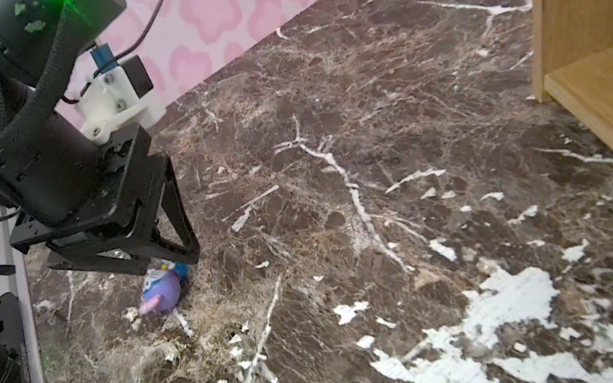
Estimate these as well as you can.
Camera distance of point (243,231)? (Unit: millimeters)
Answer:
391 millimeters
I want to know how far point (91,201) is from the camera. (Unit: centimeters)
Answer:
26.7 centimeters
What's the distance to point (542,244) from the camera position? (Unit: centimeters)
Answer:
30.1 centimeters
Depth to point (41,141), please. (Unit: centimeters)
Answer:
24.4 centimeters
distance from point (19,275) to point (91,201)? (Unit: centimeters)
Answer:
25.3 centimeters
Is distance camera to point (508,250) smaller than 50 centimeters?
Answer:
yes
